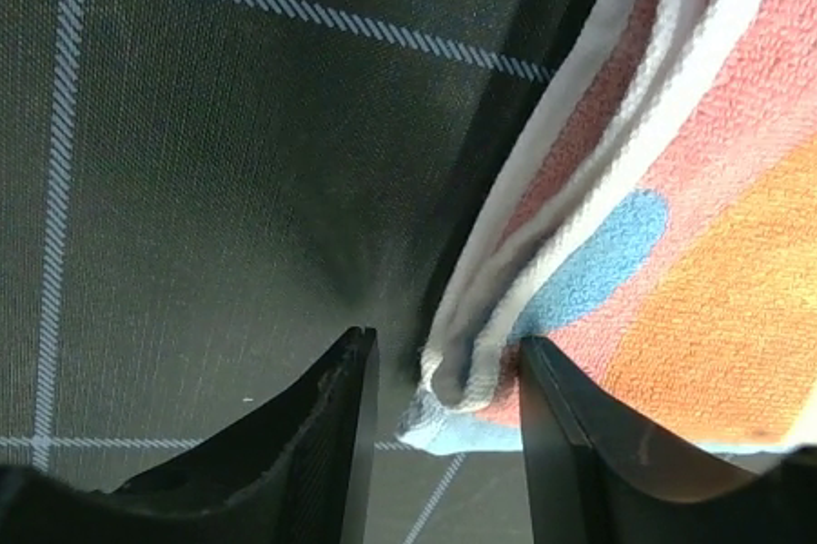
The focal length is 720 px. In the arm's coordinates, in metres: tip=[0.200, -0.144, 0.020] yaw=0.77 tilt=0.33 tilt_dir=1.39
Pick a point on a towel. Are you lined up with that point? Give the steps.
Towel: at (761, 207)
Going straight down, the gripper lands at: (446, 352)
Offset right in the picture ≈ 0.059 m
Offset up in the picture ≈ 0.032 m
Picture right, in the arm's axes = (cos(yaw), sin(yaw)) = (cos(0.77), sin(0.77)) = (0.718, 0.696)
Picture up, in the arm's axes = (-sin(yaw), cos(yaw)) = (-0.696, 0.718)
Move = offset right × picture right + offset up × picture up = 0.059 × (0.718, 0.696) + 0.032 × (-0.696, 0.718) = (0.020, 0.064) m
Target = tip + move = (0.200, -0.144) + (0.020, 0.064) = (0.220, -0.080) m
Length of the move = √(0.020² + 0.064²) = 0.067 m
Lined up (within 0.02 m)? 0.067 ≥ 0.02, so no
